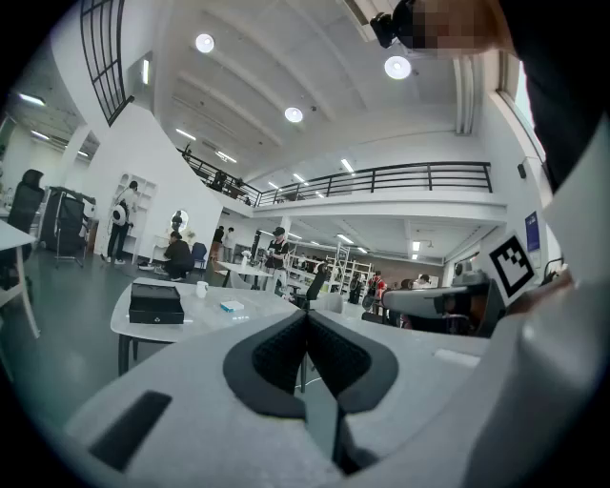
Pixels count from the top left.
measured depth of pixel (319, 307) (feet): 5.9
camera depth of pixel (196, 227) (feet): 11.5
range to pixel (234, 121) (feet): 16.5
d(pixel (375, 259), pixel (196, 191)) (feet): 25.5
